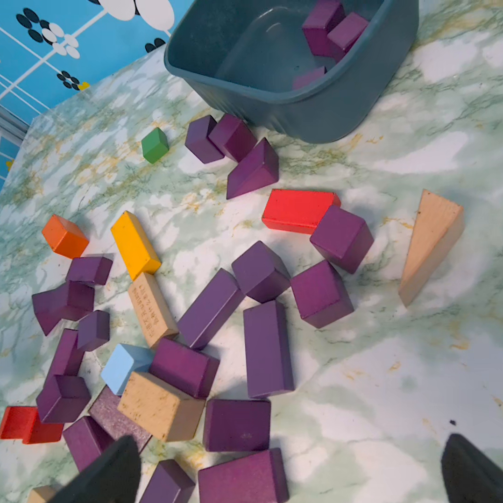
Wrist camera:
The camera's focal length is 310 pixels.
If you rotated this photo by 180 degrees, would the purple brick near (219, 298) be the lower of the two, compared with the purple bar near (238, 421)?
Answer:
yes
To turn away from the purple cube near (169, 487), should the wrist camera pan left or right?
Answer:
right
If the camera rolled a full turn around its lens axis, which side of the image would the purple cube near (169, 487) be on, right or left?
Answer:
left
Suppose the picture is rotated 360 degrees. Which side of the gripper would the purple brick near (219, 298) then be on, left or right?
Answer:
left
